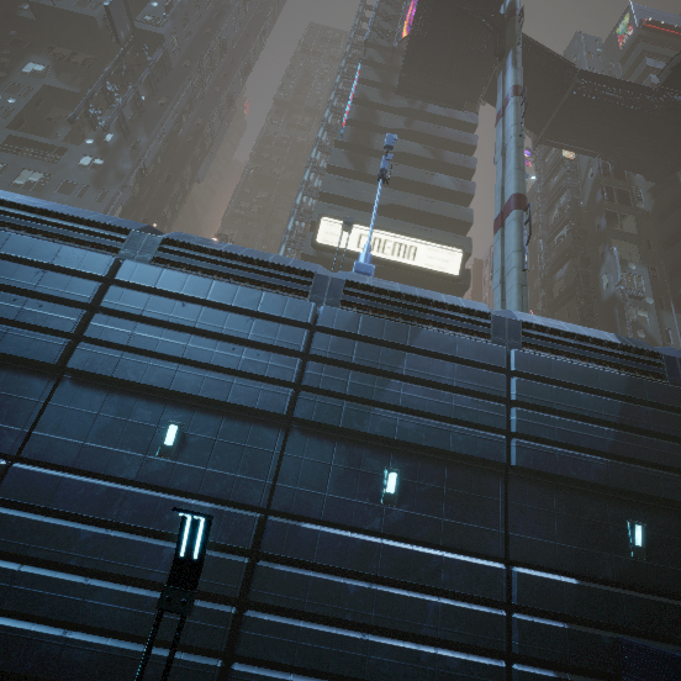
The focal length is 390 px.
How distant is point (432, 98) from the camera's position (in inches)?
1339

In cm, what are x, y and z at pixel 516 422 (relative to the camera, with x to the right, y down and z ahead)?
(494, 231, 1101)

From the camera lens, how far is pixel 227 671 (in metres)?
8.19

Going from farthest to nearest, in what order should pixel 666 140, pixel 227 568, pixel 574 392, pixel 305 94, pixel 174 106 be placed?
pixel 305 94, pixel 174 106, pixel 666 140, pixel 574 392, pixel 227 568

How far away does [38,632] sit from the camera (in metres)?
7.79

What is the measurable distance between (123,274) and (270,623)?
32.2ft

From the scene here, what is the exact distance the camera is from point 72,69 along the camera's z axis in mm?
36160

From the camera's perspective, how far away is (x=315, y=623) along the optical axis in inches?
333

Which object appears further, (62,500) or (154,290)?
(154,290)

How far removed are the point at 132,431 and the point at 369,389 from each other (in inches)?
242

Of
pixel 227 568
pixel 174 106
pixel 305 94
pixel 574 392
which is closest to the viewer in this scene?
pixel 227 568

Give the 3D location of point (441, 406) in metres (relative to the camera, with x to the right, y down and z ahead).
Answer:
(2.80, 1.84, 10.95)

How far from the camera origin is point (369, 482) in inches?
394

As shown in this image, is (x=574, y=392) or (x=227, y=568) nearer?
(x=227, y=568)

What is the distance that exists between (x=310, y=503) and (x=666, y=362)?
12603mm

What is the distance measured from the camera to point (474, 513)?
9992mm

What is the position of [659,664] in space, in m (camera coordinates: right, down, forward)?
(6.50, 6.60, 7.87)

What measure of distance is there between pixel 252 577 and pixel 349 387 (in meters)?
5.08

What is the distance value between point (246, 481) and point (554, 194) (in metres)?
41.0

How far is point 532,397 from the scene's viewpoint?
11406mm

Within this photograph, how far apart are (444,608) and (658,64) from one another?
5579 centimetres

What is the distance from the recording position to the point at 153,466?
957 cm

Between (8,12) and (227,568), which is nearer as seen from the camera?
(227,568)
